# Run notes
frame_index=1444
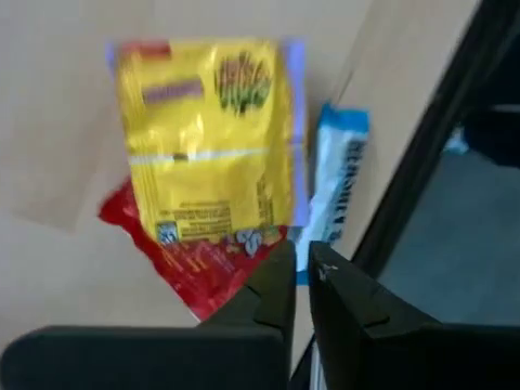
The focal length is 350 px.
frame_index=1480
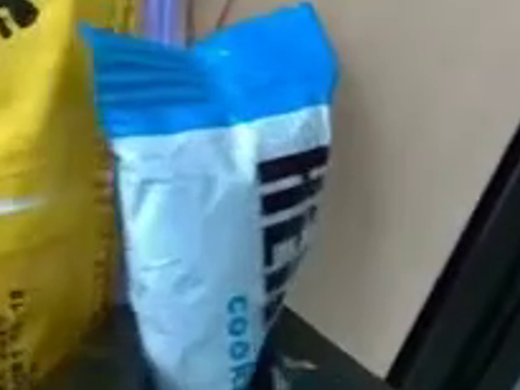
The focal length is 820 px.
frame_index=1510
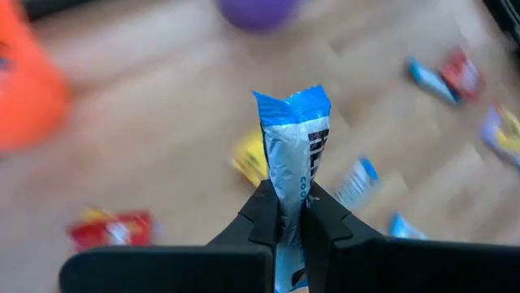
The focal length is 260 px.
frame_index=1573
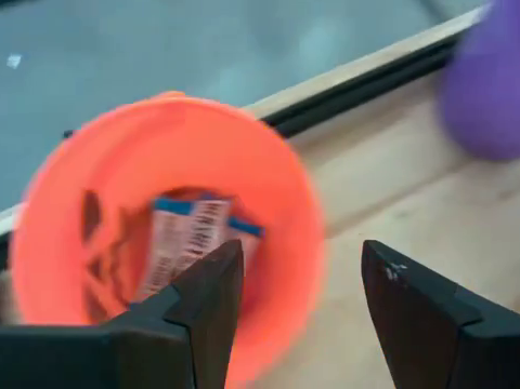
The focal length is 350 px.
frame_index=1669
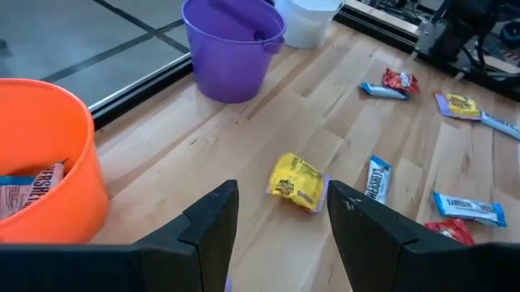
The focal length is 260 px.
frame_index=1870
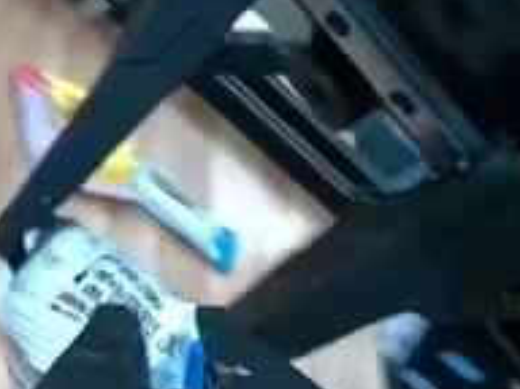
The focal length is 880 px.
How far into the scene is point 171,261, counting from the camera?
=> Looks like 50.5cm.
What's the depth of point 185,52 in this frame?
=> The depth is 15.1cm.
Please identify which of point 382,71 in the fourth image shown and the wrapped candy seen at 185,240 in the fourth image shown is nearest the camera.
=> the wrapped candy seen at 185,240 in the fourth image shown
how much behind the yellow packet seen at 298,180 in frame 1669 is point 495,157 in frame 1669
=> I'd say 11.9cm.
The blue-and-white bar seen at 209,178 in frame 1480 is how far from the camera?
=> The camera is 8.2cm from the blue-and-white bar seen at 209,178 in frame 1480.
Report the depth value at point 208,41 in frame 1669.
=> 32.7cm, roughly.
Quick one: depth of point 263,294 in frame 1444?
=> The depth is 6.9cm.
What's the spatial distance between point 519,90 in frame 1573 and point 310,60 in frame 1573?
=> 122.8cm
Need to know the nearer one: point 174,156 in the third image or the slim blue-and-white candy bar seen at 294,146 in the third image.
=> It looks like the slim blue-and-white candy bar seen at 294,146 in the third image is nearer.
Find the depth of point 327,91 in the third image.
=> Somewhere near 35.5cm.
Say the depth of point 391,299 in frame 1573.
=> Depth: 8.1cm.
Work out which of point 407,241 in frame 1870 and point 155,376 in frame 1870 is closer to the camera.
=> Point 155,376 in frame 1870.
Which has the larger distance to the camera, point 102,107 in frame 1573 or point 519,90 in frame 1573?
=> Point 102,107 in frame 1573, I'd say.
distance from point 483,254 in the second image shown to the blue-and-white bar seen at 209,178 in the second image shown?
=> 5.5cm
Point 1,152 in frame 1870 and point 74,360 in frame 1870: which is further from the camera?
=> Point 1,152 in frame 1870 lies farther out.
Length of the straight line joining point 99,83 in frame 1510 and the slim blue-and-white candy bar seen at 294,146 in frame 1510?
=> Approximately 28.6cm.
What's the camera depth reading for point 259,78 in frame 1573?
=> Depth: 133.2cm.
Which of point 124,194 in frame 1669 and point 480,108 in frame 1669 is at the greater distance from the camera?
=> I think point 480,108 in frame 1669.
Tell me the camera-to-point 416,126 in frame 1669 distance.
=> Close to 45.9cm.
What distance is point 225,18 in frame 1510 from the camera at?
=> I'd estimate 33.4cm.
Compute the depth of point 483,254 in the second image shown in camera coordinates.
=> Around 12.3cm.
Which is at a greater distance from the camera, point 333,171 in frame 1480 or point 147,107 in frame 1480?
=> The farther one is point 333,171 in frame 1480.
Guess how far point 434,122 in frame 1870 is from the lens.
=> It's roughly 17.3cm from the lens.
